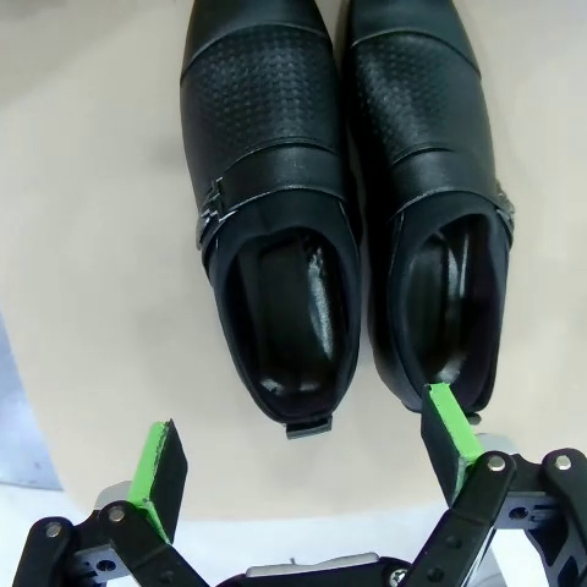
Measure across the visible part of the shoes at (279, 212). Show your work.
Actual size ~ 7.3 cm
Endpoints: (198, 223), (352, 203)
Size in pixels = sqrt((352 - 198)**2 + (223 - 203)**2) = 155 px
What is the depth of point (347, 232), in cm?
18.5
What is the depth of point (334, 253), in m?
0.187
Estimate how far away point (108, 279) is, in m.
0.295
